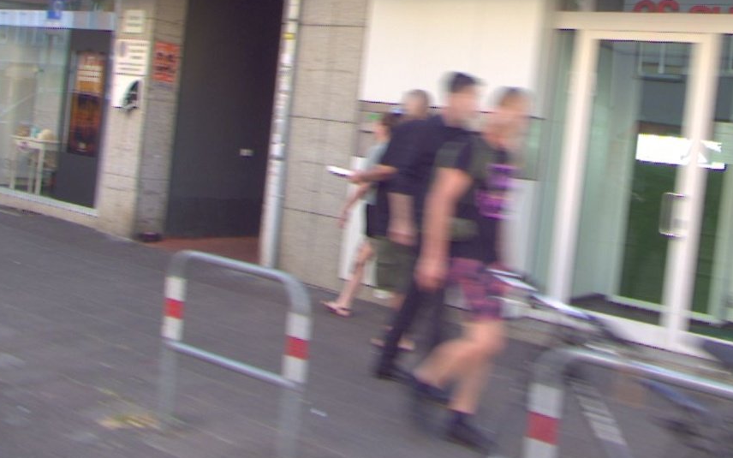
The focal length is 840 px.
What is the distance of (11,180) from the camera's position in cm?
1172

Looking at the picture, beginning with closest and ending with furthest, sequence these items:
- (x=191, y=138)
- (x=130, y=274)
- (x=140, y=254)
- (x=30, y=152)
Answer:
(x=130, y=274)
(x=140, y=254)
(x=191, y=138)
(x=30, y=152)

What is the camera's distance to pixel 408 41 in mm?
7491

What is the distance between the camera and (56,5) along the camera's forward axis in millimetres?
14312

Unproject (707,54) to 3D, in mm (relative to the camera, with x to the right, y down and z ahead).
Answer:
(2571, -1264, 6034)

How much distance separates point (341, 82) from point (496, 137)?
386 centimetres

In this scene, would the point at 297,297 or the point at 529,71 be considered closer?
the point at 529,71

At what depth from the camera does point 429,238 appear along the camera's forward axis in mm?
4231

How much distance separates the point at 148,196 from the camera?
10.0 m

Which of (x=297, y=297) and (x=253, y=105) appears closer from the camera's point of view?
(x=297, y=297)

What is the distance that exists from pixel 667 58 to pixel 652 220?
5.03 ft

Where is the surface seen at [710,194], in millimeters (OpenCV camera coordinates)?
(3201, -301, 7516)

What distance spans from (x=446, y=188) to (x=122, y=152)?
6.65 meters

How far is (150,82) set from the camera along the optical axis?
9.84 metres

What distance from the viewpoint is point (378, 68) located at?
7688 mm

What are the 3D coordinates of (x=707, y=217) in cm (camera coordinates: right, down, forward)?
(317, -10, 752)

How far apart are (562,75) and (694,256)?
1.97 meters

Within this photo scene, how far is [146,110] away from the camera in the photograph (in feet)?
32.4

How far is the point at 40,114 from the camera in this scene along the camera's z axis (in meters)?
12.3

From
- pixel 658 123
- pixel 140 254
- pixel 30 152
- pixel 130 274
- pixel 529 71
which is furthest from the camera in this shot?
pixel 30 152

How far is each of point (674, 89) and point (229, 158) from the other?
18.5 ft

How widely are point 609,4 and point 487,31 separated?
160cm
